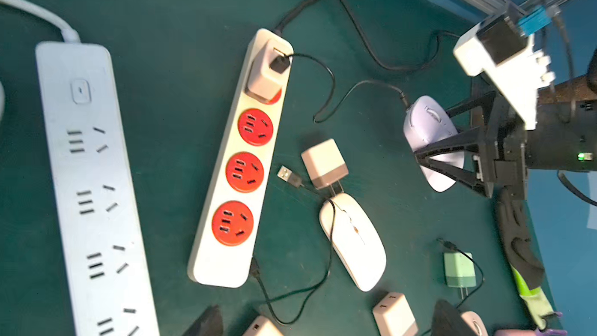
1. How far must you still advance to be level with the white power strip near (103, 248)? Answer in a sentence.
In the pointing direction, the distance still to close between the jaws and the white power strip near (103, 248) is 8.5 centimetres.
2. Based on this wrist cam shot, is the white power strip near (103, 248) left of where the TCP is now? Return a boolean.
True
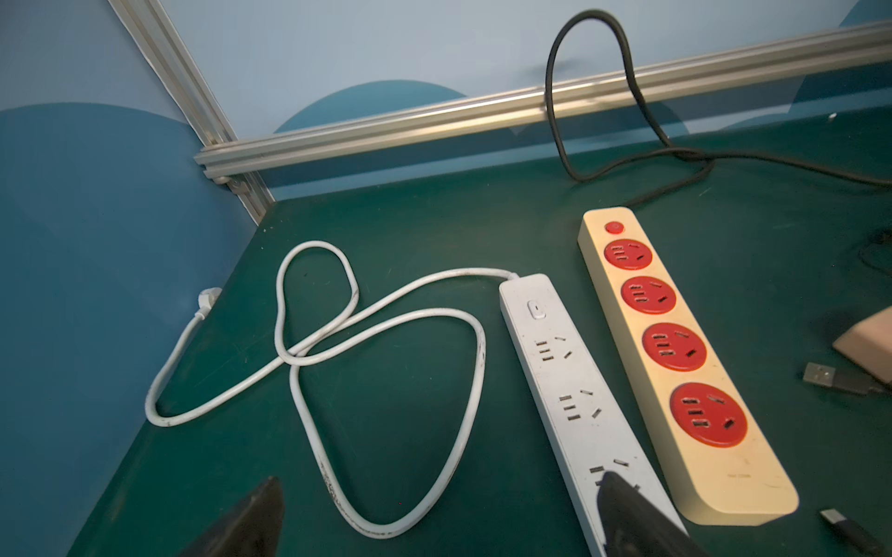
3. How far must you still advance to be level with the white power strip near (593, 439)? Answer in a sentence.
In the pointing direction, the distance still to close between the jaws and the white power strip near (593, 439) is 6.5 centimetres.
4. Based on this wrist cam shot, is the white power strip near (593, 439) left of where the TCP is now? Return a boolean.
False
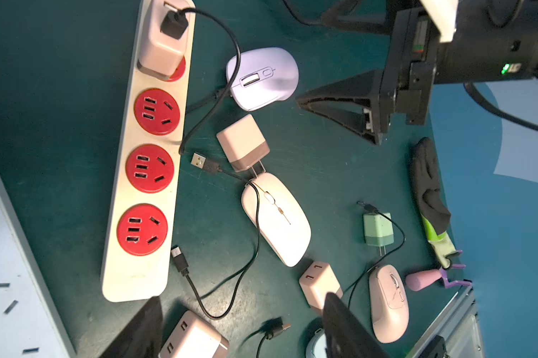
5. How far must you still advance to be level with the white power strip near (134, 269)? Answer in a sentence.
In the pointing direction, the distance still to close between the jaws and the white power strip near (134, 269) is 6.3 centimetres.
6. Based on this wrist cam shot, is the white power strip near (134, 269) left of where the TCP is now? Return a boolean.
True
